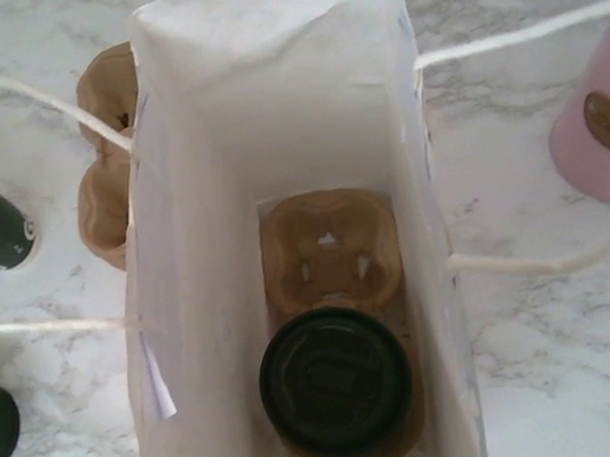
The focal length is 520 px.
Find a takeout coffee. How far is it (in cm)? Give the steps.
Location: (337, 381)
Edges: (314, 309), (356, 454)
Apparent size = sqrt((356 - 314)^2 + (454 - 309)^2) = 151 px
Actual size: about 8.7 cm
Depth = focal length * actual size / apparent size = 520 * 8.7 / 151 = 30.0 cm
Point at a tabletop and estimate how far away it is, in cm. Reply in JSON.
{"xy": [546, 372], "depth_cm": 38.3}
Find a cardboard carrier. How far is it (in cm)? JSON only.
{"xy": [334, 249], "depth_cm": 44.8}
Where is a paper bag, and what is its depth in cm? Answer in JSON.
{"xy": [204, 138], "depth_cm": 30.8}
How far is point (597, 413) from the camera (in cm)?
36.7
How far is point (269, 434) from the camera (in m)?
0.354
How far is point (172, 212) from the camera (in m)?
0.251
